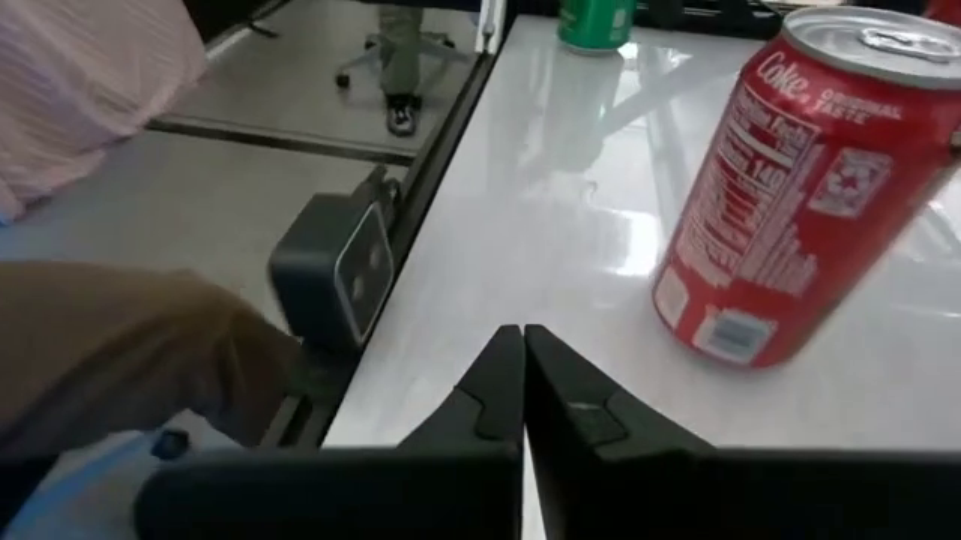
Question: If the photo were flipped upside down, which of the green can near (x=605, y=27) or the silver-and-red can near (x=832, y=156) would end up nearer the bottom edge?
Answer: The green can.

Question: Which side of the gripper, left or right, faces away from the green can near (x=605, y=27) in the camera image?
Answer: Left.

